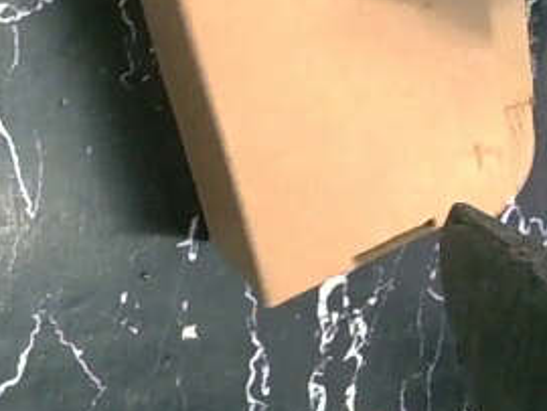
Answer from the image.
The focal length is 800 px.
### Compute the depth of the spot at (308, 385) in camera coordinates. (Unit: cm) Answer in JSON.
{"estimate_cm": 34.2}

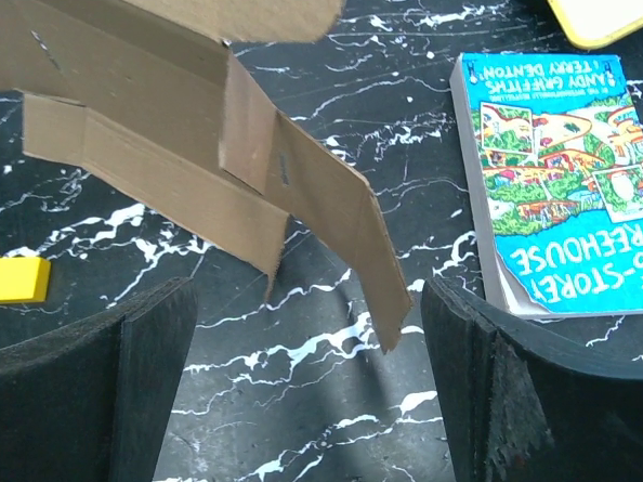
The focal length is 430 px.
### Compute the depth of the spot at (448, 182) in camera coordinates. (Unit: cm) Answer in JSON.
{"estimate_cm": 31.7}

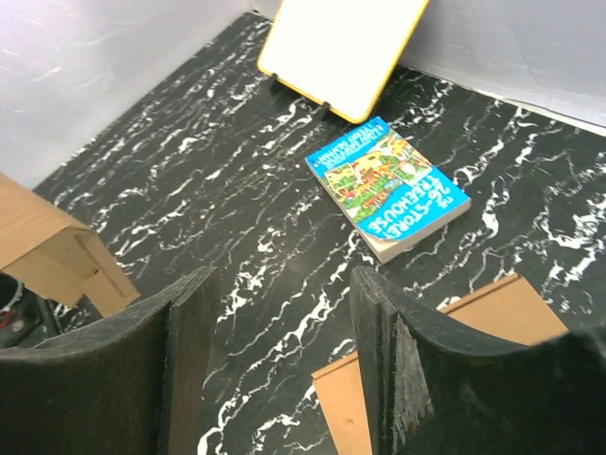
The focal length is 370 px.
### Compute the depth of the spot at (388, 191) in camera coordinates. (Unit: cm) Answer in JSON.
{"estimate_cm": 48.0}

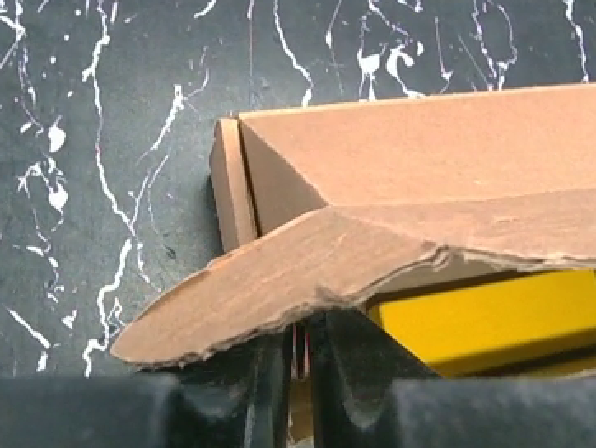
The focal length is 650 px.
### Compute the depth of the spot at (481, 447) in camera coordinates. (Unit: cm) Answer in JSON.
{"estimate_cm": 3.2}

